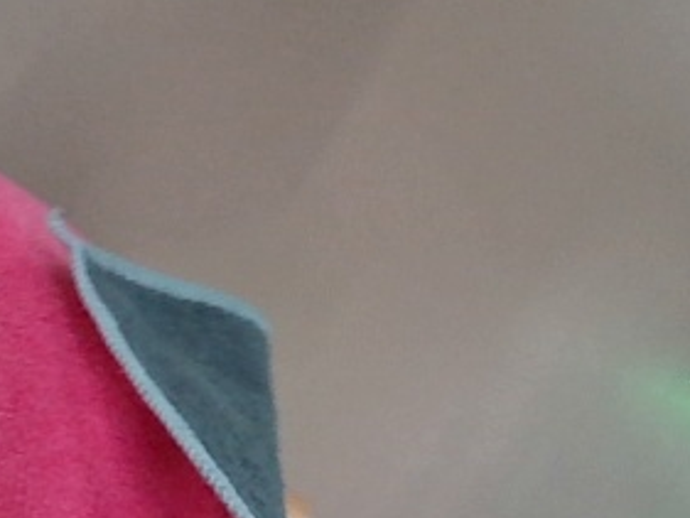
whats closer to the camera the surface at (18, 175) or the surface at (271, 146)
the surface at (18, 175)

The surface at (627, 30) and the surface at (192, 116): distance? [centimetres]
26.0 cm

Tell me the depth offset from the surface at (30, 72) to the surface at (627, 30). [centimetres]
18.4 cm

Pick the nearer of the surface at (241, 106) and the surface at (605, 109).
the surface at (241, 106)

